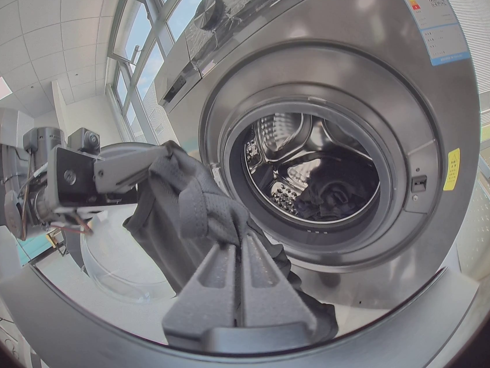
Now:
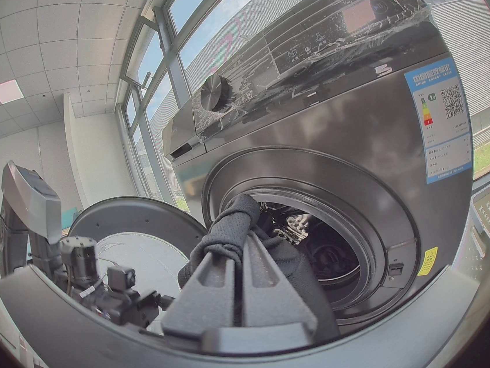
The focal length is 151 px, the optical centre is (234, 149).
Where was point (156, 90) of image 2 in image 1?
[146, 63]
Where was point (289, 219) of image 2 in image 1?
[290, 171]
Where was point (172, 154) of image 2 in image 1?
[166, 97]
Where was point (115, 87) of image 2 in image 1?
[103, 67]
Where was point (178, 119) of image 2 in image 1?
[171, 56]
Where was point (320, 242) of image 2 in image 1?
[326, 179]
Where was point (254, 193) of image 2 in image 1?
[256, 108]
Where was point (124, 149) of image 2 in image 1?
[118, 130]
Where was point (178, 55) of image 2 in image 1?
[167, 24]
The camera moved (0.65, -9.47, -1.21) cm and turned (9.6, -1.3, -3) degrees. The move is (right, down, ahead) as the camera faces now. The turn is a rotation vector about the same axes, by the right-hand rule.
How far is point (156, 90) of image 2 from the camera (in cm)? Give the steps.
Same point in image 1: (146, 63)
Lens distortion: too large to triangulate
Depth by eye ~ 206.6 cm
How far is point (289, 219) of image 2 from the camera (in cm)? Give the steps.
Same point in image 1: (290, 171)
Lens distortion: too large to triangulate
Depth by eye ~ 56.6 cm
